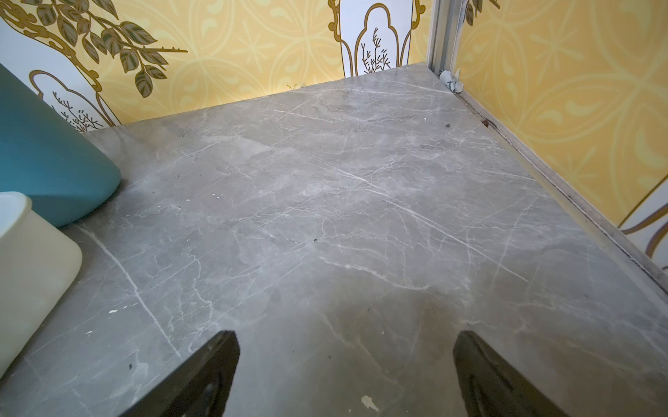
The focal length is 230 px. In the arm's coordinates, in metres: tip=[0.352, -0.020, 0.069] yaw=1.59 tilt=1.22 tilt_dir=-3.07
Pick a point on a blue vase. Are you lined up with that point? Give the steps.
Blue vase: at (70, 177)
Where the gripper would land if it went straight down: (353, 376)
Offset right in the image ≈ -0.262 m
Offset up in the image ≈ 0.144 m
Image right, in the arm's axes = (cos(yaw), sin(yaw)) = (cos(1.59), sin(1.59)) = (-0.019, 1.000)
Image up, in the arm's axes = (-sin(yaw), cos(yaw)) = (-1.000, -0.019)
Move = offset right × image right + offset up × image up = -0.262 × (-0.019, 1.000) + 0.144 × (-1.000, -0.019) = (-0.139, -0.265) m
Goal = tip + move = (0.352, -0.020) + (-0.139, -0.265) = (0.213, -0.285) m
Length of the move = √((-0.139)² + (-0.265)²) = 0.299 m
Lined up (within 0.02 m)? 0.299 ≥ 0.02, so no
